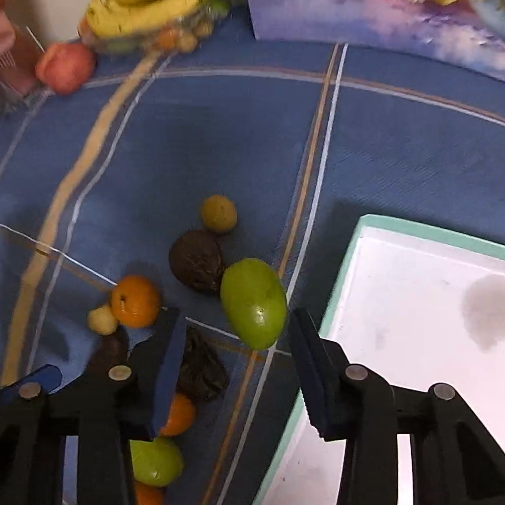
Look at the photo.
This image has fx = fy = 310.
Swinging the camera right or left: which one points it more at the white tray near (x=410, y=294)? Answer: right
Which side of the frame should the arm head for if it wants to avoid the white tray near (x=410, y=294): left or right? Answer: left
